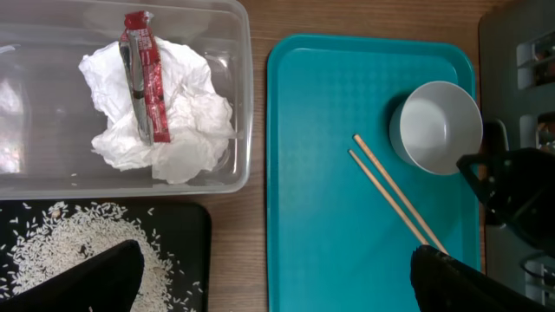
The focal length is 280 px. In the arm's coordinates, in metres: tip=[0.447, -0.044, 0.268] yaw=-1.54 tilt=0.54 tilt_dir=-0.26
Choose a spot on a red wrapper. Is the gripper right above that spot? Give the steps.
Red wrapper: at (137, 29)
Where the gripper would land: (240, 194)
Offset right in the image ≈ -0.098 m
Offset up in the image ≈ 0.153 m
Image right, in the arm's axes = (cos(yaw), sin(yaw)) = (cos(-1.54), sin(-1.54)) = (0.031, -1.000)
Image up, in the arm's axes = (-sin(yaw), cos(yaw)) = (1.000, 0.031)
Move = offset right × image right + offset up × image up = -0.098 × (0.031, -1.000) + 0.153 × (1.000, 0.031) = (0.150, 0.103) m
New position = tip + move = (0.447, -0.044) + (0.150, 0.103) = (0.597, 0.059) m
Distance to move = √(0.150² + 0.103²) = 0.182 m
Lined up (within 0.02 m)? 0.182 ≥ 0.02, so no
